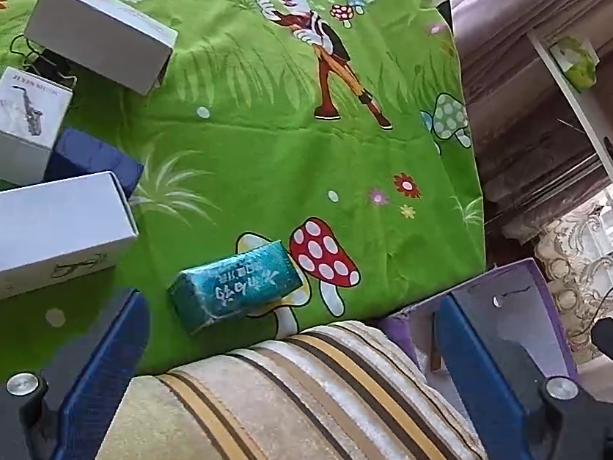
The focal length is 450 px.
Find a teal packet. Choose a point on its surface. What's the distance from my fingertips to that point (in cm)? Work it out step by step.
Where the fingertips would meet: pixel (289, 289), depth: about 13.1 cm
Teal packet: pixel (226, 287), depth: about 22.6 cm
Forward = object depth - fingertip depth = 22.6 - 13.1 = 9.5 cm
Right of the fingertips: about -3.2 cm
Down from the fingertips: about 2.5 cm
Distance = sqrt(forward^2 + right^2 + down^2) = sqrt(9.5^2 + (-3.2)^2 + 2.5^2) = 10.3 cm
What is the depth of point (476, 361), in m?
0.082
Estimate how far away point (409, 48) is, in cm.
52.2
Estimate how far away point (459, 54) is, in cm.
103.4
